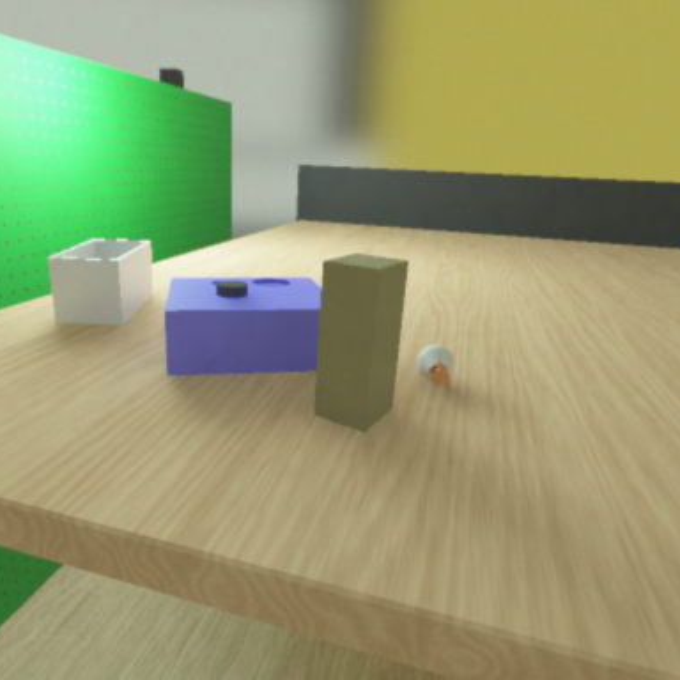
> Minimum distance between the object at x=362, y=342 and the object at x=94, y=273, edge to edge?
25.6 cm
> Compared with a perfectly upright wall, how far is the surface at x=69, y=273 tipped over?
0 deg
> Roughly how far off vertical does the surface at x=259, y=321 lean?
0 deg
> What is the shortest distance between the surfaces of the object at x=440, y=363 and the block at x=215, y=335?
6.3 cm
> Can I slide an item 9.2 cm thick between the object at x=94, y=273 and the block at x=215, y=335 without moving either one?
no
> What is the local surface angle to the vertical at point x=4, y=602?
0 deg
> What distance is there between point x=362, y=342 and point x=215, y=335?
13.3 cm
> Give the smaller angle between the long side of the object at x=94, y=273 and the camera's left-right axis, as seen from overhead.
84 deg
